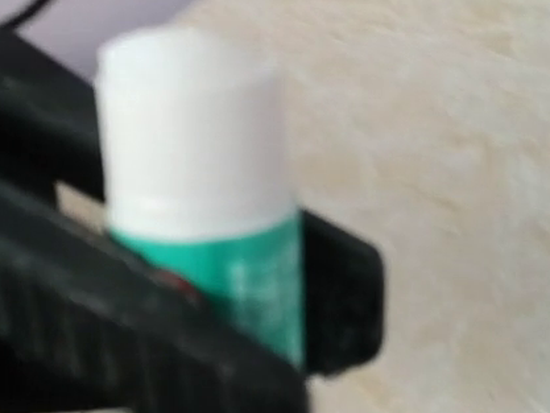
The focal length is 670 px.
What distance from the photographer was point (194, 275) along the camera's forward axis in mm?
62

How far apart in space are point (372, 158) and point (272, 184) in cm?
43.6

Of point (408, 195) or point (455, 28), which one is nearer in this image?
point (408, 195)

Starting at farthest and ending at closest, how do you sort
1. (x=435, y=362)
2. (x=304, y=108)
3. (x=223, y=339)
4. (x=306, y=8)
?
(x=306, y=8)
(x=304, y=108)
(x=435, y=362)
(x=223, y=339)

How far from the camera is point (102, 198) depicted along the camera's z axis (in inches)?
3.44

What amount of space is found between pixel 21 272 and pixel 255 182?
23mm

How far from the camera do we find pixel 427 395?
14.47 inches

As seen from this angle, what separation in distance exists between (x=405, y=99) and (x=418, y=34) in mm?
80

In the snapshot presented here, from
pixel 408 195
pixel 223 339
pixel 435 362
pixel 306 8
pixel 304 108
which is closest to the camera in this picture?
pixel 223 339

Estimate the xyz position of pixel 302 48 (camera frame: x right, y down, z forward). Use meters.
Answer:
(0.026, -0.144, 0.606)

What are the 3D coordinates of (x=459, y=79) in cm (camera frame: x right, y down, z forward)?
(14.5, -9.8, 51.3)

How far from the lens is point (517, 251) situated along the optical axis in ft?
1.33

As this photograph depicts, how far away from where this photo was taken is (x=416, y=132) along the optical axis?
495 mm

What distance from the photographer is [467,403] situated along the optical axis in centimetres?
35.7

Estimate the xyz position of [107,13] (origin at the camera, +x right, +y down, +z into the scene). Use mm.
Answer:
(-184, -213, 712)

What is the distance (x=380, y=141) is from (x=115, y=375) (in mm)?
457

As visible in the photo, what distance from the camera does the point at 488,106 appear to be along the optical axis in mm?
486

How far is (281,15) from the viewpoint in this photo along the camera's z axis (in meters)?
0.65

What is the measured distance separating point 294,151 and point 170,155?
46.6cm

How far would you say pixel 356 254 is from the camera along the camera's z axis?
0.08 metres

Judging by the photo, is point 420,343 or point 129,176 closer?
point 129,176

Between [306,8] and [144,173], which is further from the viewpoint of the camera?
[306,8]

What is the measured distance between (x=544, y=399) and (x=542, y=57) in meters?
0.27
